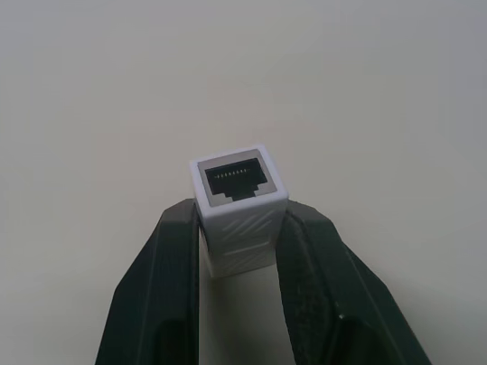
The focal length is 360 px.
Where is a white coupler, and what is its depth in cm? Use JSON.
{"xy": [238, 208], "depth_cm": 8.4}
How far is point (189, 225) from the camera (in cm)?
7.8
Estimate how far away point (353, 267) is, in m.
0.07
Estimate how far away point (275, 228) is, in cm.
9.3
